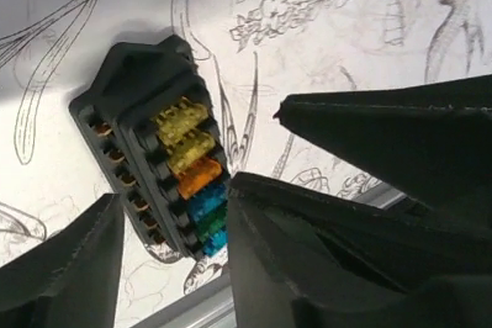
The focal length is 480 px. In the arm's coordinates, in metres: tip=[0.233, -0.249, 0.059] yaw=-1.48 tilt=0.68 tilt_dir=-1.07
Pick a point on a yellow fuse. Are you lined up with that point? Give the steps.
Yellow fuse: pixel (183, 116)
Spot straight below the gripper: (92, 140)
Gap right in the picture ≈ 0.027 m
Gap up in the picture ≈ 0.011 m
Picture right, in the arm's axes = (cos(yaw), sin(yaw)) = (cos(-1.48), sin(-1.48)) = (0.091, -0.996)
Picture up, in the arm's axes = (-sin(yaw), cos(yaw)) = (0.996, 0.091)
Move = gap right × picture right + gap up × picture up = 0.027 × (0.091, -0.996) + 0.011 × (0.996, 0.091) = (0.013, -0.026) m
Target = tip + move = (0.233, -0.249) + (0.013, -0.026) = (0.246, -0.275) m
Distance to move = √(0.013² + (-0.026)²) = 0.029 m
Lined up (within 0.02 m)? 0.029 ≥ 0.02, so no
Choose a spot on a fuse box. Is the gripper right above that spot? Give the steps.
Fuse box: pixel (144, 118)
Spot straight below the gripper: (92, 140)
Gap right in the picture ≈ 0.013 m
Gap up in the picture ≈ 0.012 m
Picture right, in the arm's axes = (cos(yaw), sin(yaw)) = (cos(-1.48), sin(-1.48)) = (0.091, -0.996)
Picture up, in the arm's axes = (-sin(yaw), cos(yaw)) = (0.996, 0.091)
Move = gap right × picture right + gap up × picture up = 0.013 × (0.091, -0.996) + 0.012 × (0.996, 0.091) = (0.013, -0.012) m
Target = tip + move = (0.233, -0.249) + (0.013, -0.012) = (0.246, -0.261) m
Distance to move = √(0.013² + (-0.012)²) = 0.018 m
Lined up (within 0.02 m)? 0.018 < 0.02, so yes
